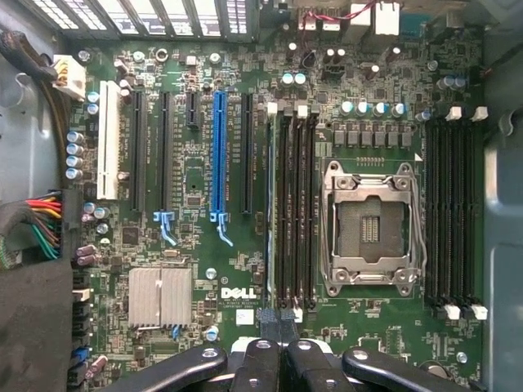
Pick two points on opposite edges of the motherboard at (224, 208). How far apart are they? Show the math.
Real span ≈ 30.5 cm
Edges: (83, 211), (480, 205)
Apparent span = √((480 - 83)² + (211 - 205)²) = 397 px
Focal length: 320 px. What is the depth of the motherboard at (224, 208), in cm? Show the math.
Depth = focal length × real span / apparent span = 320 × 30.5 / 397 = 24.6 cm
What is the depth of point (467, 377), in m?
0.25
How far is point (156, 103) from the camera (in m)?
0.25
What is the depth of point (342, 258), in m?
0.24
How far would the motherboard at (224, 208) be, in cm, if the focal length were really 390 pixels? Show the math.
Depth = focal length × real span / apparent span = 390 × 30.5 / 397 = 30.0 cm
